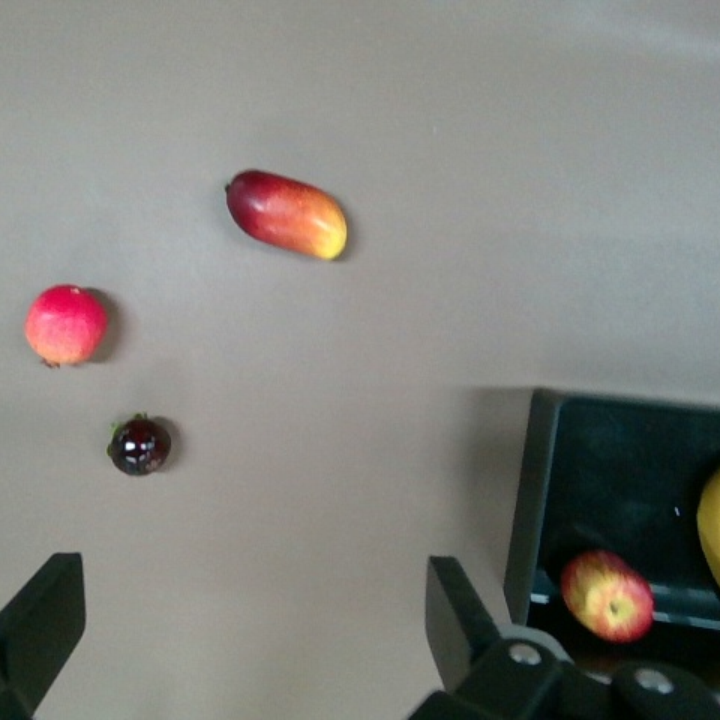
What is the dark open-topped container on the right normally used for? Holding or carrying items
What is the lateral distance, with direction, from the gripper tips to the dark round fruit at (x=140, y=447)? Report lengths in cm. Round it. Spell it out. fourteen centimetres left
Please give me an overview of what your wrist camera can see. You are looking down at a plain grey surface with several pieces of fruit lying on the left and towards the top. At the lower right is a dark container with a red-and-yellow apple and part of a yellow object inside. Your black gripper fingers show along the bottom edge, with nothing held between them.
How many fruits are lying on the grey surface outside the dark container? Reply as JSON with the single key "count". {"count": 3}
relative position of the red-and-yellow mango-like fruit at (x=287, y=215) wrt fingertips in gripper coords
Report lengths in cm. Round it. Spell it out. one centimetre right, then seventeen centimetres up, then thirty-eight centimetres forward
